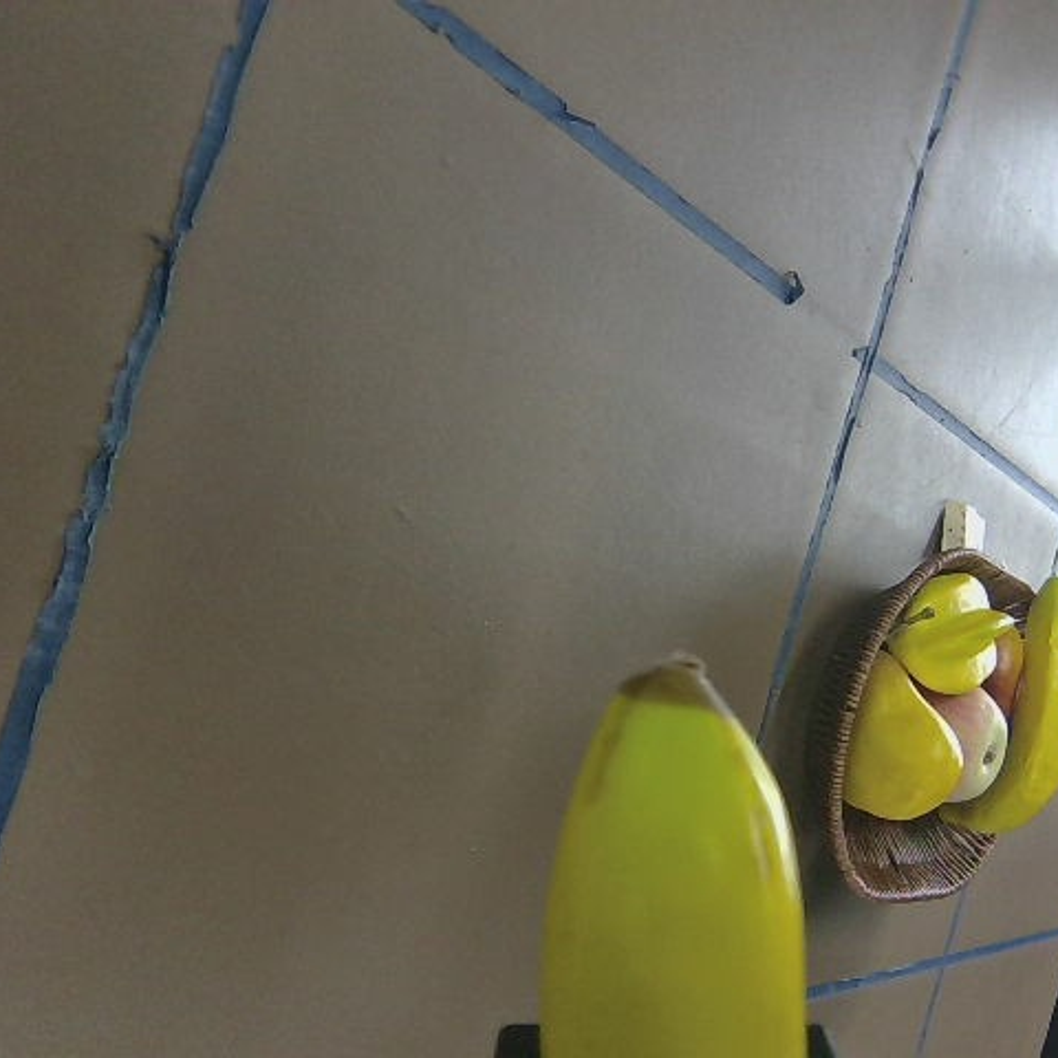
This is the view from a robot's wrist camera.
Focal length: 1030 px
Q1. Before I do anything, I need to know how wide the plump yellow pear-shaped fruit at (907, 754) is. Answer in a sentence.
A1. I'd estimate 6.7 cm.

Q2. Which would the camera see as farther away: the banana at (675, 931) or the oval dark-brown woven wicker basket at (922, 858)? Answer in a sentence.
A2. I'd go with the oval dark-brown woven wicker basket.

